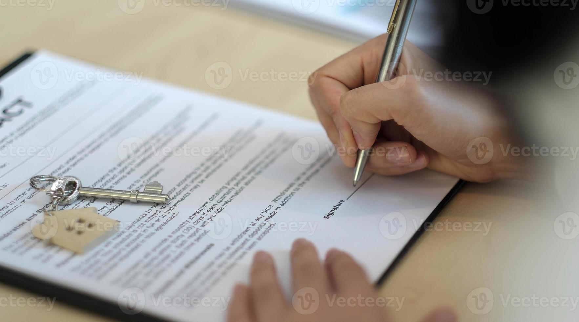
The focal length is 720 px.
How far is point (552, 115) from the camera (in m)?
0.389
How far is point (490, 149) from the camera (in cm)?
39.5
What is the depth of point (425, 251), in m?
0.360
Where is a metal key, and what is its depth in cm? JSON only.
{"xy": [78, 191], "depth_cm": 37.8}
